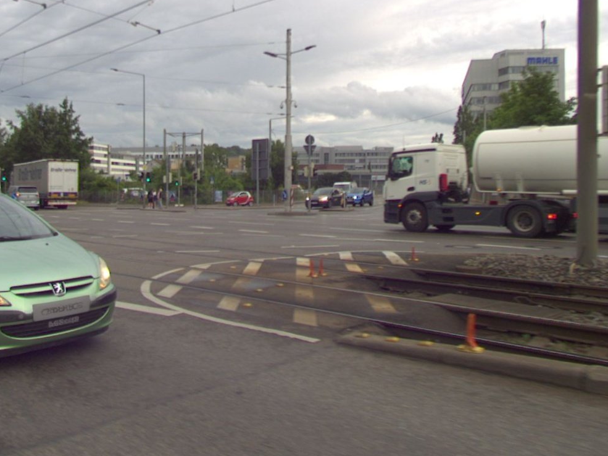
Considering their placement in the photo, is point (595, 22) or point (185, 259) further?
point (185, 259)

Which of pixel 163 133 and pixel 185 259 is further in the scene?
pixel 163 133

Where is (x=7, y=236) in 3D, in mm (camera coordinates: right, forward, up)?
(-3291, 6501, -108)

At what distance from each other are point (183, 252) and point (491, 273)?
7360mm

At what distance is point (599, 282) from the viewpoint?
1081 centimetres

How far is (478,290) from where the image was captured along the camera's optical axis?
11.2m

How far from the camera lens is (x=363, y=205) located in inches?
2122

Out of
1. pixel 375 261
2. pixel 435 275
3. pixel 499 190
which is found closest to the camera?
pixel 435 275

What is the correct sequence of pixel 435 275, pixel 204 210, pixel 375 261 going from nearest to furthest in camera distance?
pixel 435 275
pixel 375 261
pixel 204 210

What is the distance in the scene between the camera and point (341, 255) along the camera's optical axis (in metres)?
14.3

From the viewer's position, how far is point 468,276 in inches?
473

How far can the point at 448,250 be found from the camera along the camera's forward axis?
15.9 m

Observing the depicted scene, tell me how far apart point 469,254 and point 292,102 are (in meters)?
23.2

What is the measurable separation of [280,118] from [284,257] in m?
22.5

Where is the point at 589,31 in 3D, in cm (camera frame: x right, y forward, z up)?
(488, 1124, 332)

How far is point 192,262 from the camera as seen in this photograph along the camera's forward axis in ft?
43.0

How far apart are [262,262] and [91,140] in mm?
64195

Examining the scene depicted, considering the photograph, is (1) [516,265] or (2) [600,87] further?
(1) [516,265]

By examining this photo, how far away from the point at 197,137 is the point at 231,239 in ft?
167

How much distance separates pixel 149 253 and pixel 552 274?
872cm

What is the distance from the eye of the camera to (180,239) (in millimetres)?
19462

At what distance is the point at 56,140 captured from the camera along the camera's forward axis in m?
69.3

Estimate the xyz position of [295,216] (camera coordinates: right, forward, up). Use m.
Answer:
(-0.59, 35.21, 0.63)
